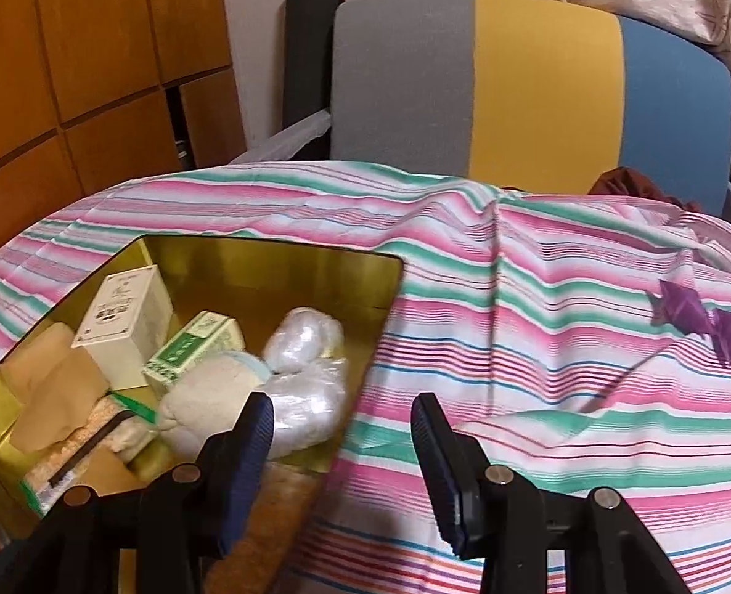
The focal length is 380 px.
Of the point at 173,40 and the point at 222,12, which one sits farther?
the point at 222,12

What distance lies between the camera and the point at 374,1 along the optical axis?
77.8 centimetres

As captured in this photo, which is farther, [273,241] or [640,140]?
[640,140]

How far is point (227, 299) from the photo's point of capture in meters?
0.32

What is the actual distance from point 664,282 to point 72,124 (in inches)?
44.72

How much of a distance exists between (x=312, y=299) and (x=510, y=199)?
10.38 inches

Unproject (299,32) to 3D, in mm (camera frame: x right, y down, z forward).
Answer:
(-181, -788, 917)

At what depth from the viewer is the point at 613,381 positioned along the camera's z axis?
22.4 centimetres

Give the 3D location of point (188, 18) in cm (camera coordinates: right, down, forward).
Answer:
(-55.6, -91.3, 88.4)

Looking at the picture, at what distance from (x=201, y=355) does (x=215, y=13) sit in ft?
4.47

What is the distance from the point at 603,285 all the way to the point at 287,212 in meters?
0.35

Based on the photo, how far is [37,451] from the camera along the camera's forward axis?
0.16m

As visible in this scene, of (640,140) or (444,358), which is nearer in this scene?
(444,358)

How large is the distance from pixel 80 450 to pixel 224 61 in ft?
4.58

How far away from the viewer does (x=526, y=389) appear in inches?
9.00

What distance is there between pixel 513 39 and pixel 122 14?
40.15 inches

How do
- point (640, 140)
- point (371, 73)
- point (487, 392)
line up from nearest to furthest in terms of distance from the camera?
point (487, 392) → point (640, 140) → point (371, 73)

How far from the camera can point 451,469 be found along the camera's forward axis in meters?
0.08

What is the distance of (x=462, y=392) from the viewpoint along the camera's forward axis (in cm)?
23.1

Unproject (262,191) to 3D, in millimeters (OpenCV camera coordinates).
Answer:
(-137, -143, 483)

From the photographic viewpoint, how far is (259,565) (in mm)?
129

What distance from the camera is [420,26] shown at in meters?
0.76

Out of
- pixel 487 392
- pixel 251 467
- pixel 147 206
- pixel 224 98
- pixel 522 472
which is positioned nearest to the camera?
pixel 251 467
